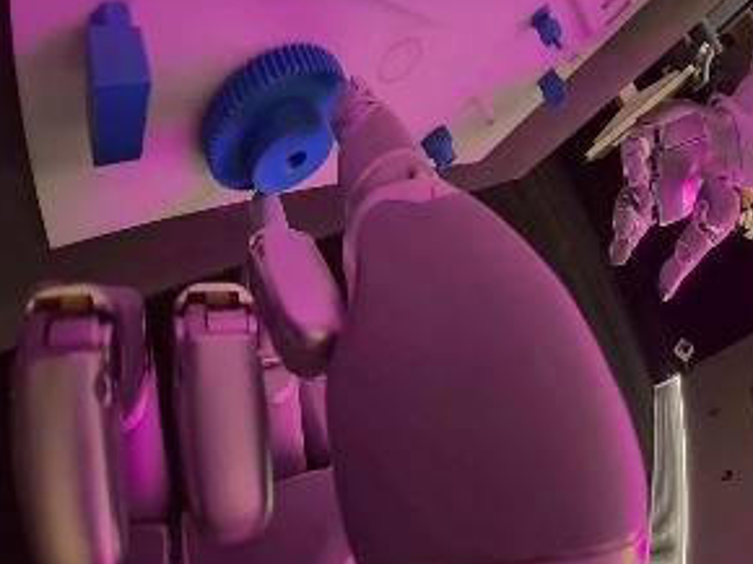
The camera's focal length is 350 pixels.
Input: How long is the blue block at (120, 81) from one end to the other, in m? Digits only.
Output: 0.033
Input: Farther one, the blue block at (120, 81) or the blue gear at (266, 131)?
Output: blue gear
